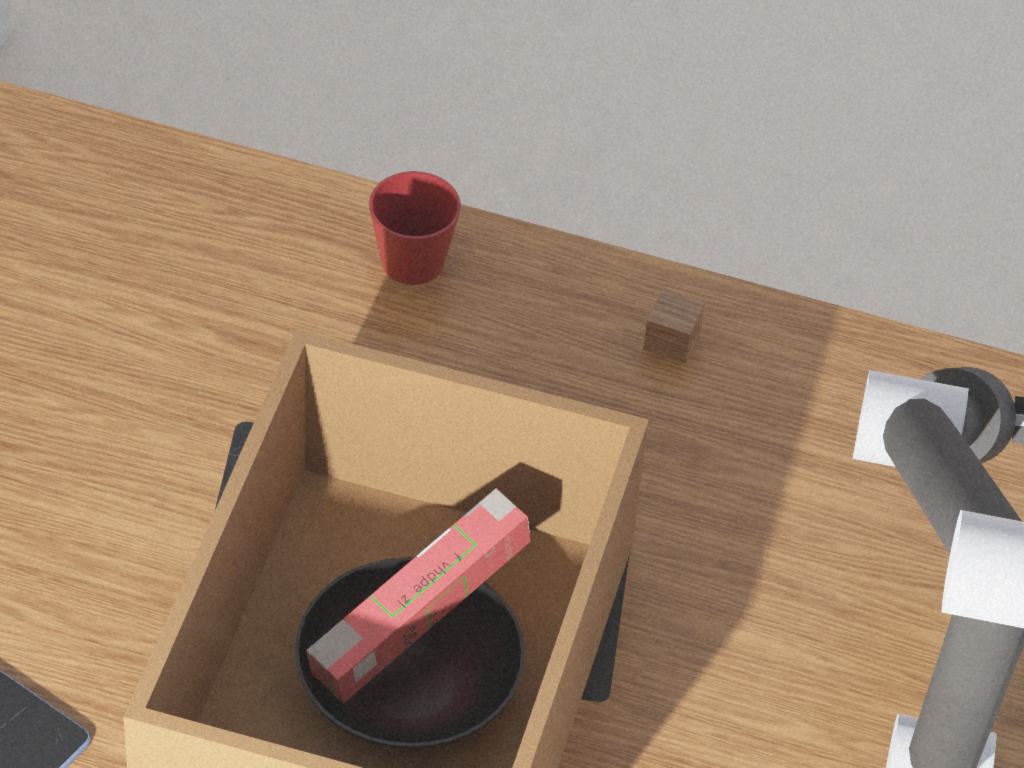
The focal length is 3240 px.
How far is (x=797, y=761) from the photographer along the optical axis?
8.572 feet

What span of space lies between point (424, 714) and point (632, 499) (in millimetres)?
243

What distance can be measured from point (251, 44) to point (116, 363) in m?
1.435

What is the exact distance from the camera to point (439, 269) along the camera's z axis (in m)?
2.918

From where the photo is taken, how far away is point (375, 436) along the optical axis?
2710 mm

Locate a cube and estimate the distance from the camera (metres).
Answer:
(673, 326), 2.849 metres

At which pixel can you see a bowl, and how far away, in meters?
(425, 676), 2.638 meters

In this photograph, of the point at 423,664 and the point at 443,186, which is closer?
the point at 423,664

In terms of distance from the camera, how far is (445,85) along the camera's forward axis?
418.3cm

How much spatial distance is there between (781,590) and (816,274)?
52.36 inches

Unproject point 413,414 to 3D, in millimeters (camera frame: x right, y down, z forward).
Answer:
(-81, 25, 2673)

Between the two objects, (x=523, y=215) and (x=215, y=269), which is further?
(x=523, y=215)

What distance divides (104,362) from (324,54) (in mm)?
1430

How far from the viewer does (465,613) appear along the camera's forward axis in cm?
266.1

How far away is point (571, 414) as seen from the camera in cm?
261.5

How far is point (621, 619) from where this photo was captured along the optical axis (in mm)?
2694

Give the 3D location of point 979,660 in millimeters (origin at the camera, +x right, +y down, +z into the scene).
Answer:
(321, 190, 2226)

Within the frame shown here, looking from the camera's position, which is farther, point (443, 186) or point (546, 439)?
point (443, 186)

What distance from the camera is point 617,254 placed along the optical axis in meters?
2.955
